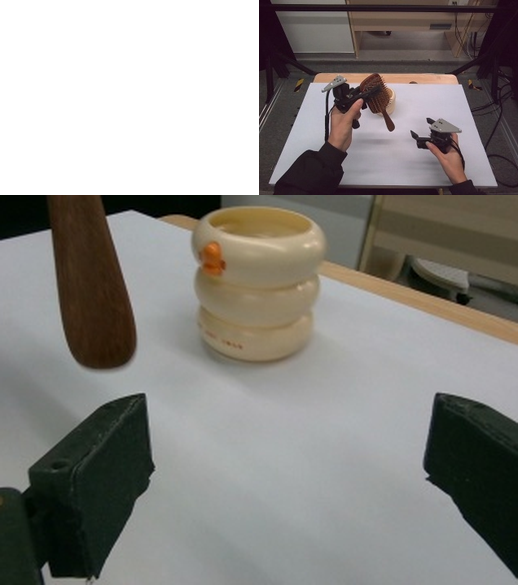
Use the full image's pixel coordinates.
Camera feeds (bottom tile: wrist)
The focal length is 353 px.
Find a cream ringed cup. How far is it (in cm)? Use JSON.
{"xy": [261, 280], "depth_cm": 24.3}
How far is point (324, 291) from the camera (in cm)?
40.4
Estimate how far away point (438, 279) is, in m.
1.744
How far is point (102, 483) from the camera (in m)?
0.073
